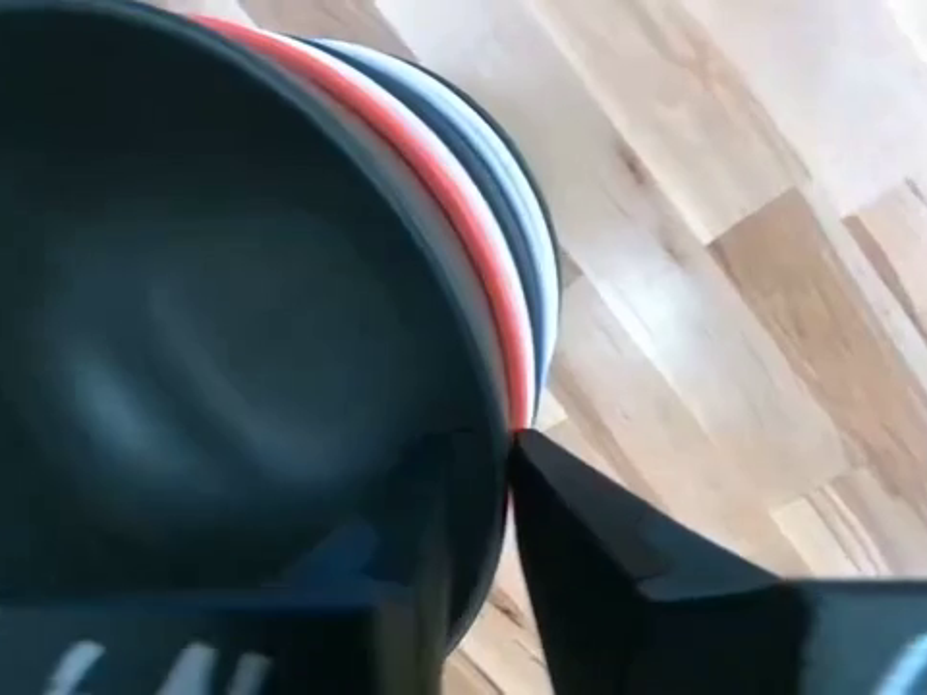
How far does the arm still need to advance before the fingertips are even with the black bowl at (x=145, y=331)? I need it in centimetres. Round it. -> 6 centimetres
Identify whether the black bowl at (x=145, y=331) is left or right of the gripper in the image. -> Left
